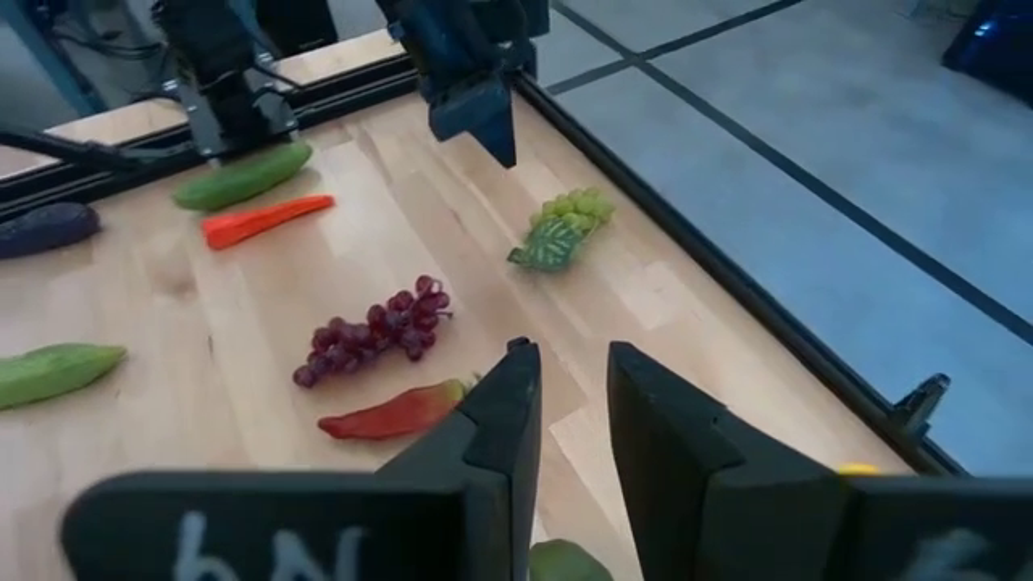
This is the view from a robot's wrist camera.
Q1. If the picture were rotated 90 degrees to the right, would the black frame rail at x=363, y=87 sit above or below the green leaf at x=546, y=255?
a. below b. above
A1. b

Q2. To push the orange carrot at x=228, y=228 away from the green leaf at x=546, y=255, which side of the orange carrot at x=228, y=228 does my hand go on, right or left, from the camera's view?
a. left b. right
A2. b

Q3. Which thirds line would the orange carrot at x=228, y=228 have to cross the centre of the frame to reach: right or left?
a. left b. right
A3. b

